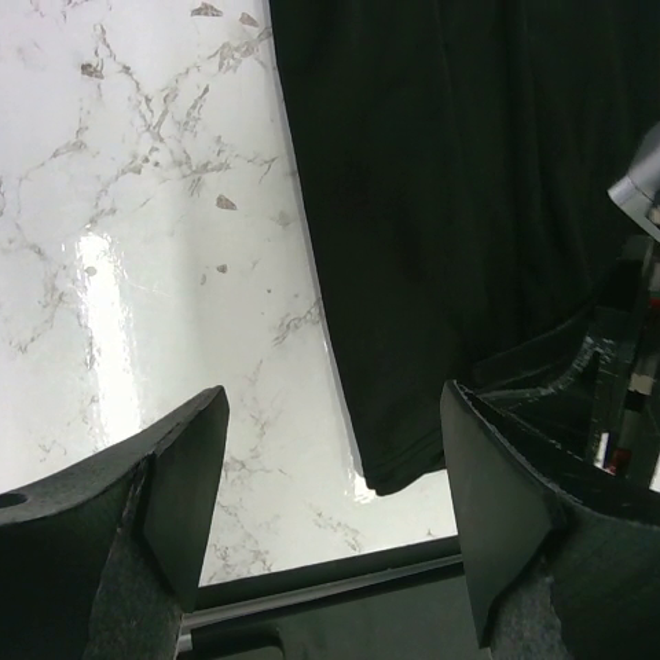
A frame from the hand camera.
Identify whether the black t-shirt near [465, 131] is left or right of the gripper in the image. right
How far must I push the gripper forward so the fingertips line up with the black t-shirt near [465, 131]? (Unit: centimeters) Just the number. 19.7
